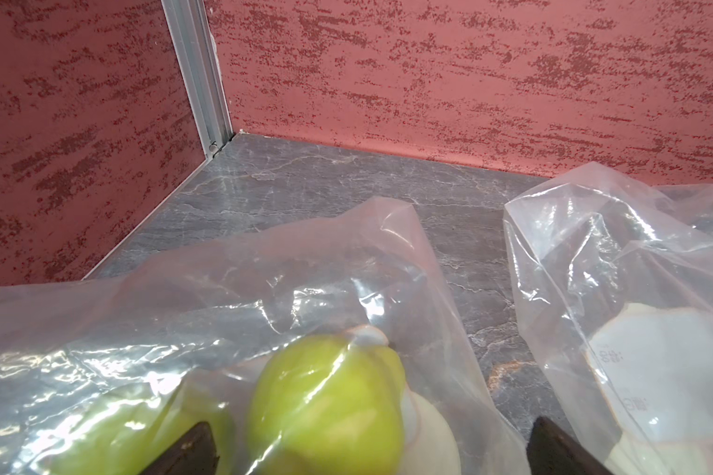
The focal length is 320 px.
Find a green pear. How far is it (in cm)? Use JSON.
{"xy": [324, 426], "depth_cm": 12.8}
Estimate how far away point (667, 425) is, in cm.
19.6
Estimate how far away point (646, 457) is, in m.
0.18
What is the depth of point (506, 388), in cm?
20.5
